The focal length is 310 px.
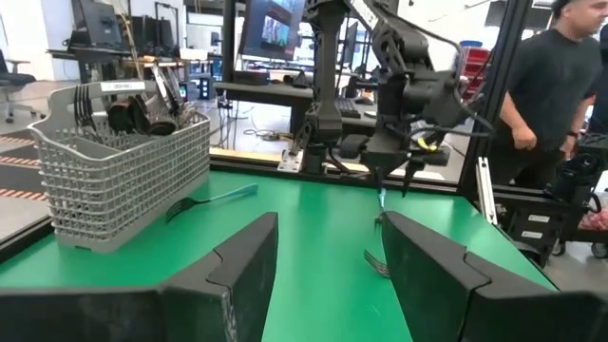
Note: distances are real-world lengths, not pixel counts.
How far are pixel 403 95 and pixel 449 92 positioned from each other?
0.208 feet

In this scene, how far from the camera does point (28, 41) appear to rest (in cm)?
419.4

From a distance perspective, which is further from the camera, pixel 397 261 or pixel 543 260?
pixel 543 260

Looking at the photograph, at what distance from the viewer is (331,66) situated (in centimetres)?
65.4

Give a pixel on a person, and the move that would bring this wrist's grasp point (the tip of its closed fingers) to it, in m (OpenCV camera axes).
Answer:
(557, 104), offset (1.081, -0.320, 1.217)

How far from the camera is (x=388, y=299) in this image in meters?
0.378

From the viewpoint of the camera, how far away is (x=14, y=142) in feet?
10.113

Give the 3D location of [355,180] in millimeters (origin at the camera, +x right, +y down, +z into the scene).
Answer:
(114, 14, 717)

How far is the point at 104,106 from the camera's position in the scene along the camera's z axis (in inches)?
18.58

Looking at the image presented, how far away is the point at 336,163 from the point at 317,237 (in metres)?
0.283

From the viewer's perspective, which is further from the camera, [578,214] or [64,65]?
[64,65]

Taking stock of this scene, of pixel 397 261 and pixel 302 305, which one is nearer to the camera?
pixel 397 261

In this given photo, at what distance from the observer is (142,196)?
17.81 inches

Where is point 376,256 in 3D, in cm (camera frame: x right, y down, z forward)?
(10.6, 12.3, 46.3)

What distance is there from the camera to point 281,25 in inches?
55.56

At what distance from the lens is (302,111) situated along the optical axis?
3.991 ft

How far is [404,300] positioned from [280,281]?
1.067 ft

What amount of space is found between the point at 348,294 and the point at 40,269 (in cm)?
37.6
